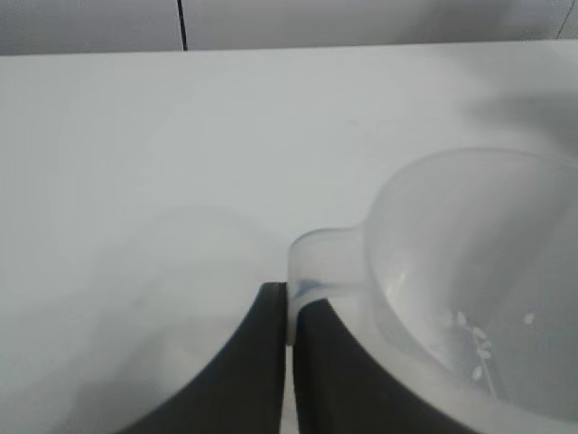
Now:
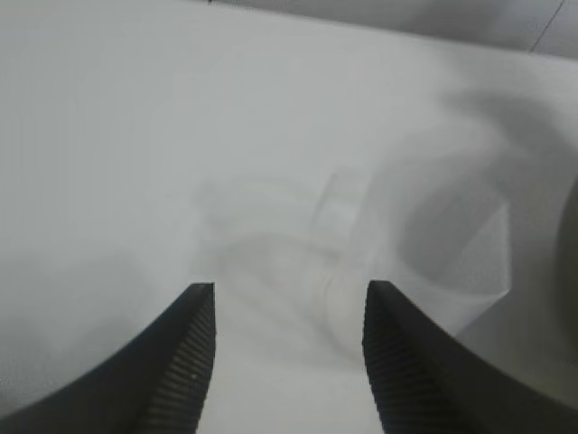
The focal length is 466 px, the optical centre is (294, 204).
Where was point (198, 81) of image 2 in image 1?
[169, 149]
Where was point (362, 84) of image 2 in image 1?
[365, 117]
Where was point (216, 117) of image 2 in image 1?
[192, 193]
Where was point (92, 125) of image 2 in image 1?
[44, 230]
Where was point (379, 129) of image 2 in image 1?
[393, 172]
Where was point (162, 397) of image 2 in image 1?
on the gripper
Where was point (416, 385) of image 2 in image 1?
on the gripper
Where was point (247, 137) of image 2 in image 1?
[231, 213]
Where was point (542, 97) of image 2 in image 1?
out of view
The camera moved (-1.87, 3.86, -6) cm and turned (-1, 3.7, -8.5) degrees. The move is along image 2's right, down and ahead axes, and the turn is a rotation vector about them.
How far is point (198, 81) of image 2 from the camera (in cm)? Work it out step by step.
Match in image 1: (169, 149)
Lens distortion: small
Corrected for the turn = (169, 149) rotated by (1, -3.7, 8.5) degrees = (146, 119)
Disparity in x = 146 − 198 = -52 px
Pixels from centre = 146 − 294 = -148 px
Depth = (focal length × move right − pixels from centre × move ahead) / disparity = (466 × (-1.87) − (-148) × (-6)) / (-52) = (-871.42 − 888) / (-52) = -1759.42 / (-52) = 33.8 cm
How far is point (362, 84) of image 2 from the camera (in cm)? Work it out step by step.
Match in image 1: (365, 117)
Lens distortion: small
Corrected for the turn = (365, 117) rotated by (1, -3.7, 8.5) degrees = (347, 119)
Disparity in y = 119 − 84 = 35 px
Pixels from centre = 119 − 204 = -85 px
Depth = (focal length × move down − pixels from centre × move ahead) / disparity = (466 × 3.86 − (-85) × (-6)) / 35 = (1798.76 − 510) / 35 = 1288.76 / 35 = 36.8 cm
